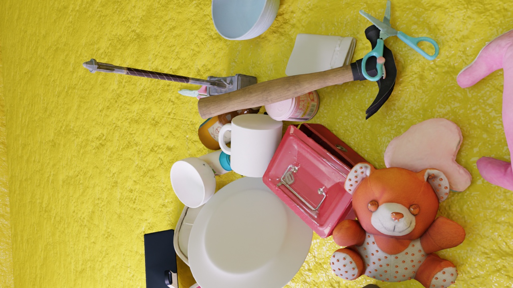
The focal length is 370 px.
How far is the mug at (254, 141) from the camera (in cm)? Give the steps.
Edges: (218, 140), (280, 140)
Physical size ≈ 11.5 cm
Size in the image = 280 - 218 = 62 px
Depth = focal length * physical size / size in the image = 370 * 11.5 / 62 = 68.6 cm
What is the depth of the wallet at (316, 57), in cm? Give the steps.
Edges: (290, 55), (351, 59)
Physical size ≈ 10.5 cm
Size in the image = sqrt((351 - 290)^2 + (59 - 55)^2) = 61 px
Depth = focal length * physical size / size in the image = 370 * 10.5 / 61 = 63.7 cm
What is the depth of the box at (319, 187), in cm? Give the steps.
Edges: (276, 149), (355, 216)
Physical size ≈ 16.7 cm
Size in the image = sqrt((355 - 276)^2 + (216 - 149)^2) = 104 px
Depth = focal length * physical size / size in the image = 370 * 16.7 / 104 = 59.4 cm
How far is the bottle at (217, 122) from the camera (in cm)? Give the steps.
Edges: (203, 144), (260, 107)
Physical size ≈ 14.0 cm
Size in the image = sqrt((260 - 203)^2 + (144 - 107)^2) = 68 px
Depth = focal length * physical size / size in the image = 370 * 14.0 / 68 = 76.2 cm
